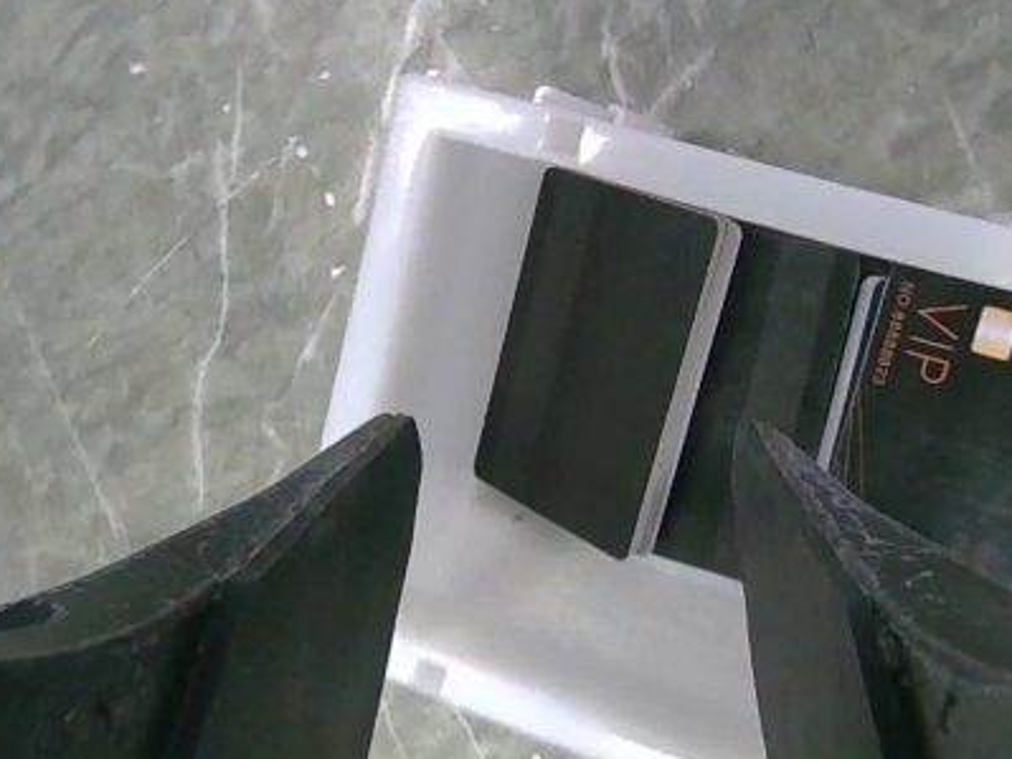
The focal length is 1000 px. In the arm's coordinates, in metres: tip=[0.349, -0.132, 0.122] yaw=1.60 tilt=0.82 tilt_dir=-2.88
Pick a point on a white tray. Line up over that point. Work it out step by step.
White tray: at (409, 305)
Going straight down, the gripper lands at: (723, 371)
Offset right in the picture: about -0.052 m
Offset up in the picture: about 0.020 m
Picture right, in the arm's axes = (cos(yaw), sin(yaw)) = (cos(1.60), sin(1.60)) = (-0.029, 1.000)
Picture up, in the arm's axes = (-sin(yaw), cos(yaw)) = (-1.000, -0.029)
Move = offset right * picture right + offset up * picture up = -0.052 * (-0.029, 1.000) + 0.020 * (-1.000, -0.029) = (-0.018, -0.053) m
Goal = tip + move = (0.349, -0.132) + (-0.018, -0.053) = (0.331, -0.185) m
Length of the move = sqrt((-0.018)^2 + (-0.053)^2) = 0.056 m
Already lined up (within 0.02 m)? 0.056 >= 0.02, so no
